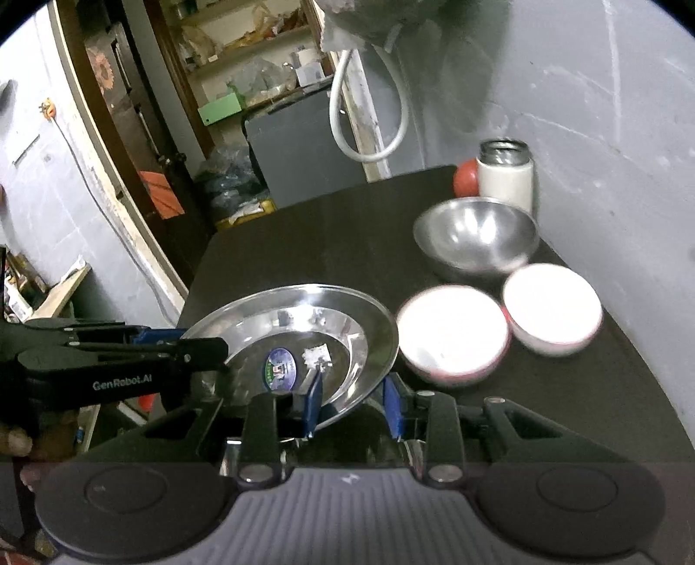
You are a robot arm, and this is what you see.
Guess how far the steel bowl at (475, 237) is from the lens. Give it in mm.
319 mm
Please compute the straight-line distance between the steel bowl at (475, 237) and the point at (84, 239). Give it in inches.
42.2 in
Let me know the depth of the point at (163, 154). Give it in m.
1.229 m
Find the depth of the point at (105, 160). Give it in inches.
25.8 in
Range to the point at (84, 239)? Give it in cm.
74.0 cm
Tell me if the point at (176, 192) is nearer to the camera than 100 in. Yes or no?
yes
